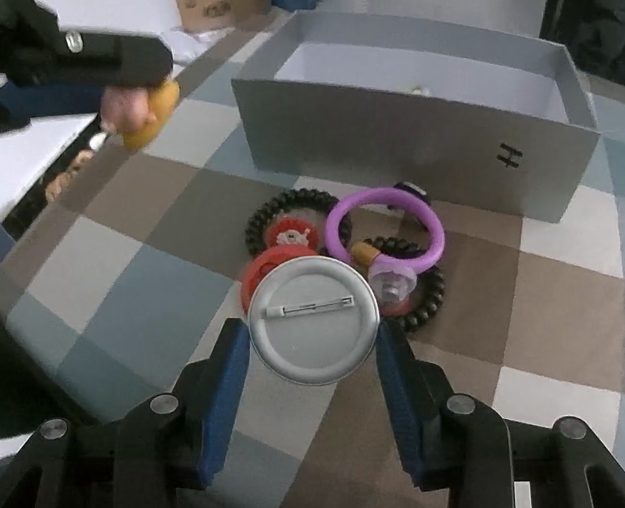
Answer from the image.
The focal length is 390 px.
The distance from the camera to the point at (253, 372) comes out to 0.155 m.
Seen from the camera, the open grey box at (420, 152) lies at a depth of 0.175 m.
From where the picture was taken, the round silver pin badge at (314, 318) is about 0.120 m away.
Along the camera's viewing axis, the point at (164, 368) is 0.159 m out.
Comparing how far the point at (565, 157) and the point at (200, 382) are from the camera, the nearer is the point at (200, 382).
distance from the open grey box at (420, 152) to the round silver pin badge at (314, 318) is roughly 0.102 m
Seen from the camera, the point at (198, 33) lies at a depth of 1.004 m.
Straight-line distance, the point at (164, 368) to the point at (198, 33): 1.148 m.
